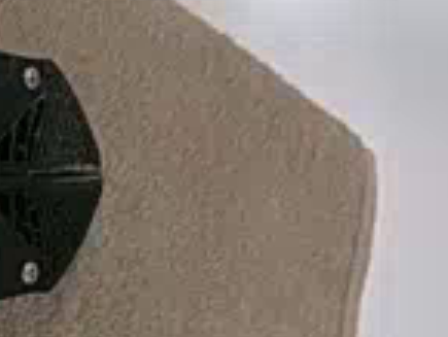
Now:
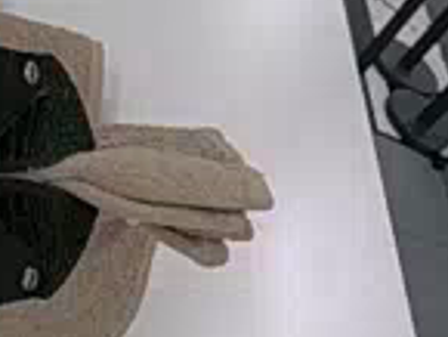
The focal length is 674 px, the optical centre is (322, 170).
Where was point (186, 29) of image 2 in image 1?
[395, 78]
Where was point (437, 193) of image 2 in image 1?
hidden
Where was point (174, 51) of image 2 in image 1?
[384, 110]
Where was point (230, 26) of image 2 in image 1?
[431, 81]
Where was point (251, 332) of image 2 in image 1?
out of view
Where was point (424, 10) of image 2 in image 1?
out of view
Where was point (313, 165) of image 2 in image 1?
out of view
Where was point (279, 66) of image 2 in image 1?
out of view
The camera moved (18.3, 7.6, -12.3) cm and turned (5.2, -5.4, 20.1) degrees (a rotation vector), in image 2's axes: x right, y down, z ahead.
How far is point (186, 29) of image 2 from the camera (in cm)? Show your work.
Match in image 1: (395, 78)
Lens distortion: small
Without the rotation = (395, 78) rotated by (-5.2, 5.4, -20.1) degrees = (432, 107)
Parallax in x = 432 - 186 = 246 px
Pixels from centre = 432 - 322 = 110 px
Depth = (focal length * move right - pixels from centre * move ahead) / parallax = (674 * 18.3 - 110 * (-12.3)) / 246 = (12334.2 - (-1353)) / 246 = 13687.2 / 246 = 55.6 cm
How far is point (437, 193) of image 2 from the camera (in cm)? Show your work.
Match in image 1: hidden, so can't triangulate
Depth ≈ 224.5 cm
